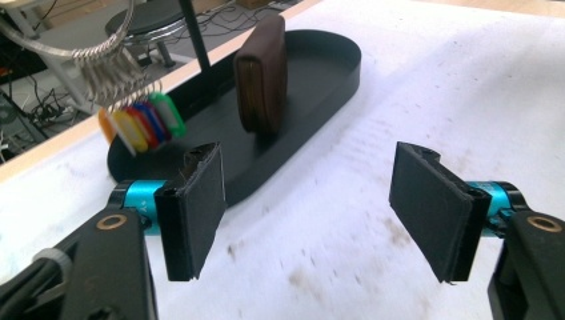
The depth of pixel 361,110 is 29.6 cm.
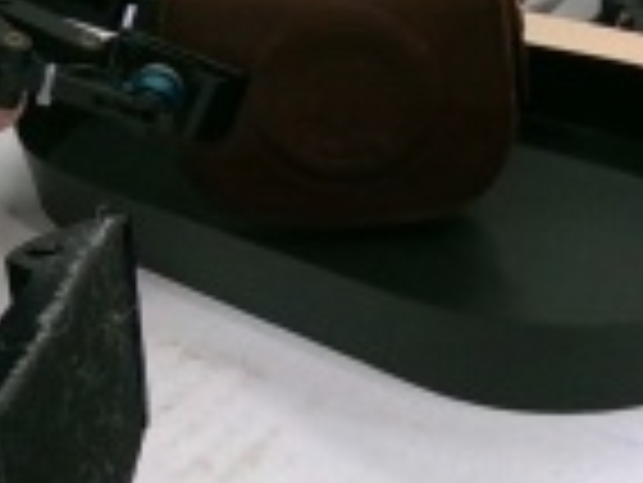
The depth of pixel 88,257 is 10.2 cm.
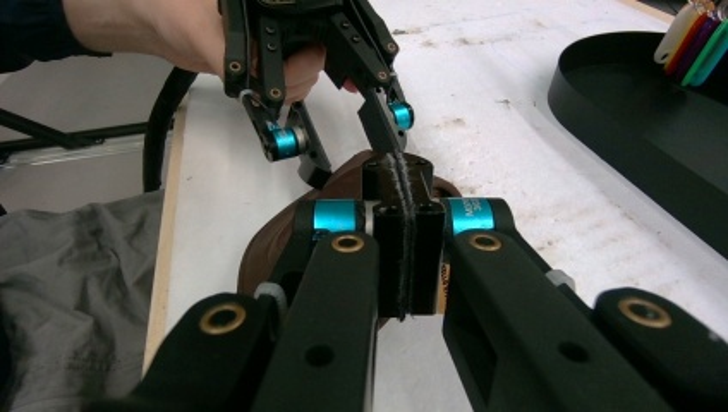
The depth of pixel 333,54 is 21.9 cm.
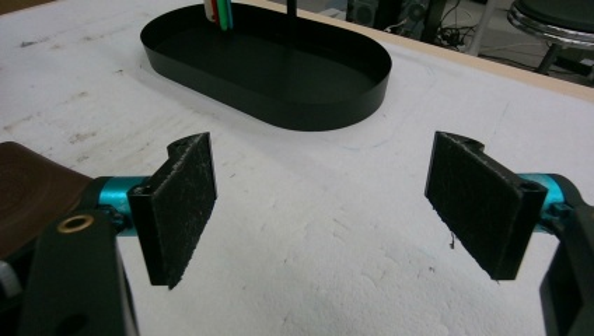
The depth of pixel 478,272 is 17.4 cm.
